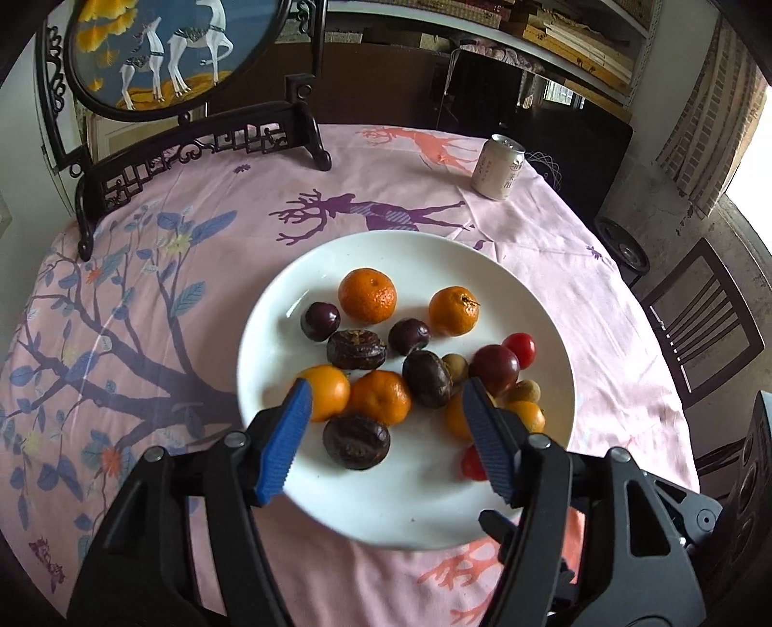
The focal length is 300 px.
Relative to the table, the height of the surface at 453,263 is 18 mm.
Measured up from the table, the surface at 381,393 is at 34 mm.
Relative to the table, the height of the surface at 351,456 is 25 mm.
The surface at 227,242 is 0 mm above the table.
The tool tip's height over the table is 82 mm.
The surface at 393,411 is 29 mm above the table.
